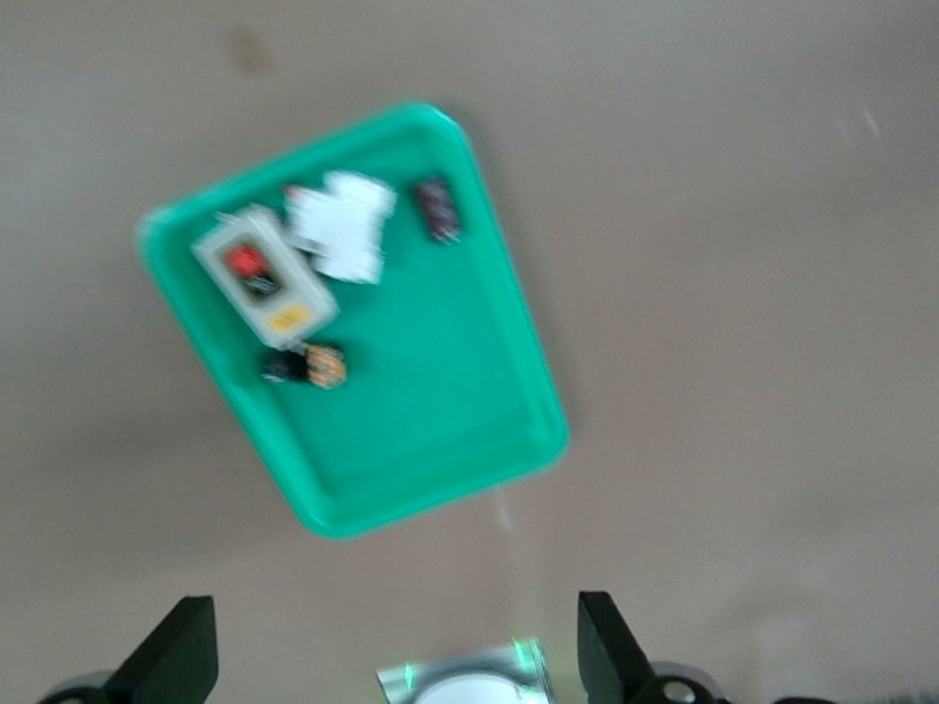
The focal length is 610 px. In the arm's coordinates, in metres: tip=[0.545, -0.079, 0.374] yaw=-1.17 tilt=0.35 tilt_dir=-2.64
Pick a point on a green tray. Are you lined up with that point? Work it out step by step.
Green tray: pixel (445, 412)
Going straight down, the gripper lands at: (406, 256)
Error right in the picture ~ 0.029 m
Error up in the picture ~ -0.146 m
Picture right, in the arm's axes = (cos(yaw), sin(yaw)) = (cos(-1.17), sin(-1.17)) = (0.390, -0.921)
Picture up, in the arm's axes = (-sin(yaw), cos(yaw)) = (0.921, 0.390)
Move = error right * picture right + error up * picture up = 0.029 * (0.390, -0.921) + (-0.146) * (0.921, 0.390) = (-0.123, -0.084) m
Goal = tip + move = (0.545, -0.079) + (-0.123, -0.084) = (0.422, -0.163) m
Length of the move = sqrt((-0.123)**2 + (-0.084)**2) = 0.149 m
Lined up (within 0.02 m)? 0.149 >= 0.02, so no
